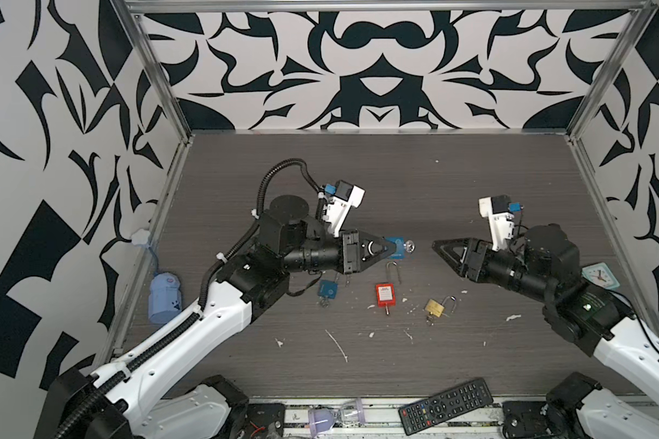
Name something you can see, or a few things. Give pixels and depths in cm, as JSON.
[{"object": "brass padlock", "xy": [436, 308], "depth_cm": 89.7}, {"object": "clear safety glasses", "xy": [351, 414], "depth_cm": 75.9}, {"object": "red safety padlock", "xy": [385, 294], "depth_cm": 90.3}, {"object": "black remote control", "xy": [416, 417], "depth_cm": 75.6}]
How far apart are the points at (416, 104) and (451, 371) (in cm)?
73.0
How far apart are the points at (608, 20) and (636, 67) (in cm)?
13.6
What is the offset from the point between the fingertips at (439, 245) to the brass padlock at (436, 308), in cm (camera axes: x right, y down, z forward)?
2.3, 16.5, 15.9
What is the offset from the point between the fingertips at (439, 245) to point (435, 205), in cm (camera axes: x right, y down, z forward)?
-2.0, -7.5, -6.2
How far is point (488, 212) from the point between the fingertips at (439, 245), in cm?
10.8
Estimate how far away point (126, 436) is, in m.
0.405
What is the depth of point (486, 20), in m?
1.017
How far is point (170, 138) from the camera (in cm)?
124.9
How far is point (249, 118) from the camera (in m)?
1.256
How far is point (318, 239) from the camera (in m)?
0.644
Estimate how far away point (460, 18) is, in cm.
101.5
